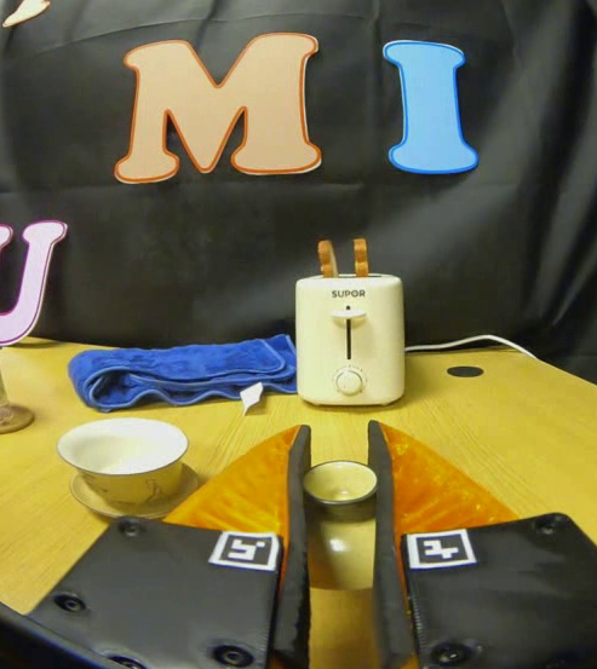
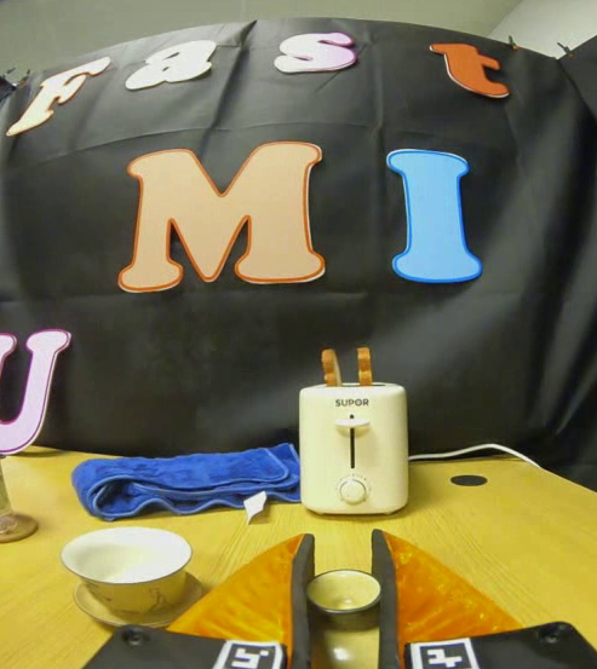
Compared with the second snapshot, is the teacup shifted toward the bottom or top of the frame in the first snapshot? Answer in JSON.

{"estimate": "top"}

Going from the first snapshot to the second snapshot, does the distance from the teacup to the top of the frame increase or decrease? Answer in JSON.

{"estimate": "increase"}

